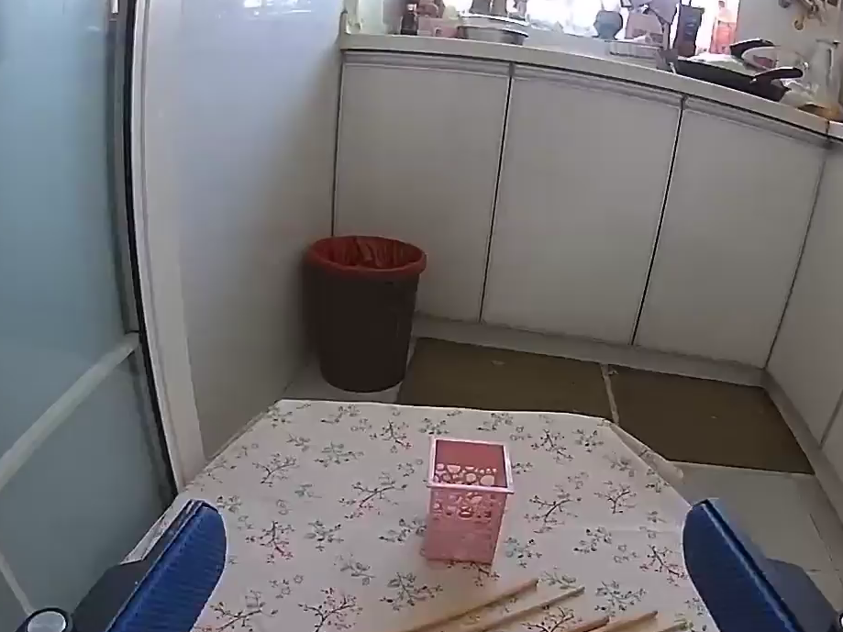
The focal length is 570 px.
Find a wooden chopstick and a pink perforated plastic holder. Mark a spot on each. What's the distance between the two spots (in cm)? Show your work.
Wooden chopstick: at (521, 589), depth: about 49.7 cm
Pink perforated plastic holder: at (470, 489), depth: about 48.1 cm
Gap across the image: about 11.5 cm
Depth gap = 49.7 - 48.1 = 1.6 cm
Total distance = sqrt(gap across the image^2 + depth gap^2) = sqrt(11.5^2 + 1.6^2) = 11.6 cm
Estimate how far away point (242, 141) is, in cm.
83.0
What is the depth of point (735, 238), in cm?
124.8
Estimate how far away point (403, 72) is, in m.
1.174
